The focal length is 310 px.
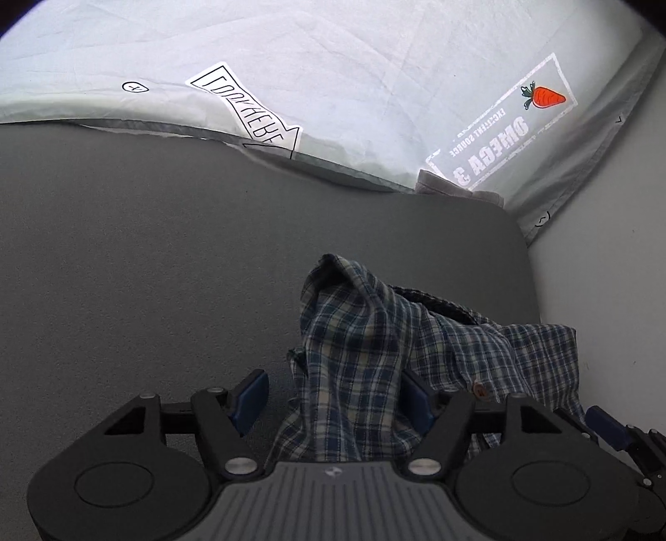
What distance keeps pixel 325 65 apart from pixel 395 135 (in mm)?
109

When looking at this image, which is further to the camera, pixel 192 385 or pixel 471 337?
pixel 471 337

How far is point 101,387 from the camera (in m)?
0.12

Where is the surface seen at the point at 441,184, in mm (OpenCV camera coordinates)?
(130, -143, 336)

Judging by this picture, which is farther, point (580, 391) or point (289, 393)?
point (580, 391)

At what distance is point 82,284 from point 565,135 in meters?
0.49

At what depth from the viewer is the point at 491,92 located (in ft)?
0.76

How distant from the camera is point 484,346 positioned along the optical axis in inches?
6.73

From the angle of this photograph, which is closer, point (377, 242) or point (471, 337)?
point (471, 337)

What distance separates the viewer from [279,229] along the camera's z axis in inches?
9.33

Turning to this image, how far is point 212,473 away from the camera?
59 millimetres

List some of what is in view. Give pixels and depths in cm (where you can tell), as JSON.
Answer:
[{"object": "dark grey mat", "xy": [145, 258], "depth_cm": 17.2}, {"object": "small brown button", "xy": [478, 390]}, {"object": "pale sheet", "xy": [333, 54], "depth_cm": 20.0}]

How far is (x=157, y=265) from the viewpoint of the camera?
17.4 cm

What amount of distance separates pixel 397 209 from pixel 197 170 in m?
0.21

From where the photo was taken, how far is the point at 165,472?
0.05m

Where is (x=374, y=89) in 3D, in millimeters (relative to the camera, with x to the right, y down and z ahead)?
(39, -197, 235)

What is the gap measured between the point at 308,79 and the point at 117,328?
0.25m

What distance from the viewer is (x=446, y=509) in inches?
1.81
